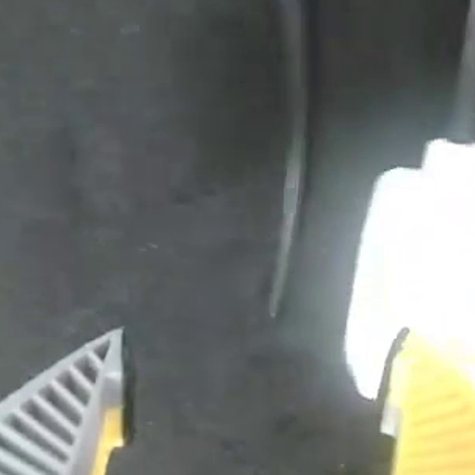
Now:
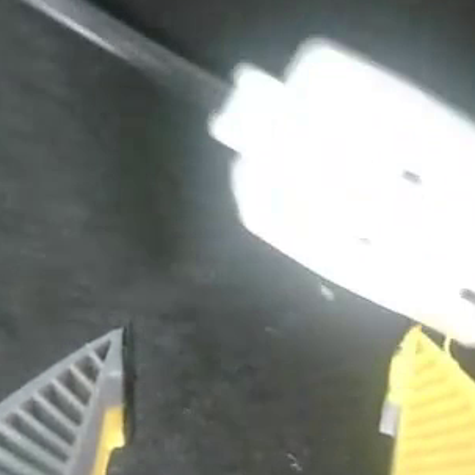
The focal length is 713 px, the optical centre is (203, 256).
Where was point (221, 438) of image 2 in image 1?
hidden
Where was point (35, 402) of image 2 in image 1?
on the gripper
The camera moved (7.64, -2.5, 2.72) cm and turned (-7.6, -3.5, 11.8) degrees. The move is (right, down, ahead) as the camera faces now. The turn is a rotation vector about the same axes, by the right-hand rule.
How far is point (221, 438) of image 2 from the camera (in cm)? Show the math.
Match in image 1: hidden, so can't triangulate
Depth ≈ 15.6 cm
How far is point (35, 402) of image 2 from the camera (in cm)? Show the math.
Match in image 1: it moves with the camera, so can't triangulate
Depth ≈ 10.5 cm
